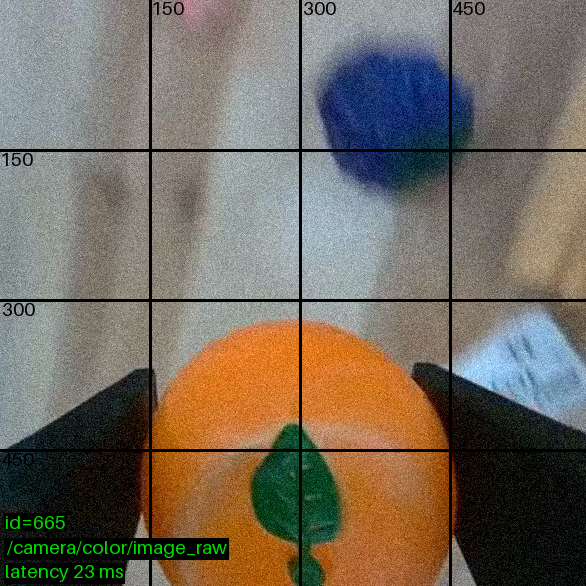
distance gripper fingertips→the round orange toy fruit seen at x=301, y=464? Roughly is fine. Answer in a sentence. The gap is 4 centimeters.
